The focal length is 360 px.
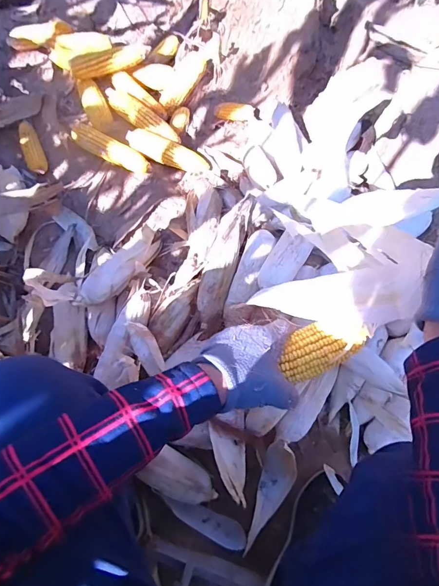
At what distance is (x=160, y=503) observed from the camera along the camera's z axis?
2.096ft

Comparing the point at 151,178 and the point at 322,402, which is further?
the point at 151,178

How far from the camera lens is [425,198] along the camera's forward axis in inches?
11.29

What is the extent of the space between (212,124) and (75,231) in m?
0.42

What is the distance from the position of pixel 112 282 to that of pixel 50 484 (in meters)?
0.47

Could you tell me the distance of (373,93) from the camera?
79.1cm

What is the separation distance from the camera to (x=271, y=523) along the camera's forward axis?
24.27 inches

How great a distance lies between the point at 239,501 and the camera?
56.6cm

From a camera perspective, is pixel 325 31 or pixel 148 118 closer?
pixel 148 118

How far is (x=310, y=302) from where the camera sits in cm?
37.7

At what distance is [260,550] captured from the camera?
601 millimetres

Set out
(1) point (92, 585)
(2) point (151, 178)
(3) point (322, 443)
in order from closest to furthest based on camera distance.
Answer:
(1) point (92, 585) → (3) point (322, 443) → (2) point (151, 178)

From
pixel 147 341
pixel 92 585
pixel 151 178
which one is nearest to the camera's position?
pixel 92 585

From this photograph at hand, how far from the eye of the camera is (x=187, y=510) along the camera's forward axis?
0.63 meters

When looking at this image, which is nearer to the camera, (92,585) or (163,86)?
(92,585)

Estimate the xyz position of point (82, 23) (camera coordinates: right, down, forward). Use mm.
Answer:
(-378, -741, 1004)

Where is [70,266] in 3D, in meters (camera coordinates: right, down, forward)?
(-0.319, -0.057, 0.776)

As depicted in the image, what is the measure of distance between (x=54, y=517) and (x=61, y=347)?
45.1 centimetres

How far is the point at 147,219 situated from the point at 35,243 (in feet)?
0.82

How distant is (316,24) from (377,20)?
0.548ft

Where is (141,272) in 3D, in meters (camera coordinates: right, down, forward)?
(-0.150, -0.040, 0.703)

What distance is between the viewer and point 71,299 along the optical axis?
0.65 meters

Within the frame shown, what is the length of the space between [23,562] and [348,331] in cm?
32.0
